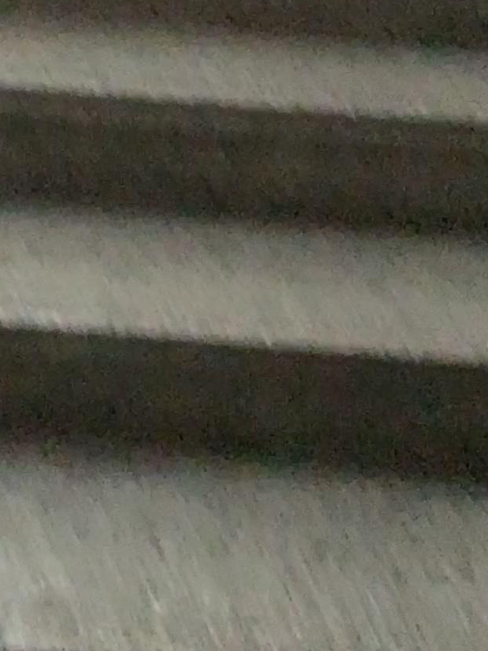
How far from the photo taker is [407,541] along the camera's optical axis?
1307mm

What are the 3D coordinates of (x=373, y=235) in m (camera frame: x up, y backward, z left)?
(0.11, -1.57, -0.16)

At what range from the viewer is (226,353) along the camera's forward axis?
134 centimetres

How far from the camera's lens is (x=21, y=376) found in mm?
1367

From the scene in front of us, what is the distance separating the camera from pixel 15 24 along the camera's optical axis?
1669 millimetres

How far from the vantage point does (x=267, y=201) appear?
1.58m

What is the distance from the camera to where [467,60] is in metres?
1.78

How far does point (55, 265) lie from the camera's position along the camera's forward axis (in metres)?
1.40

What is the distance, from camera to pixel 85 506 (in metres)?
1.28

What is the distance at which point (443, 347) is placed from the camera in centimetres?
136
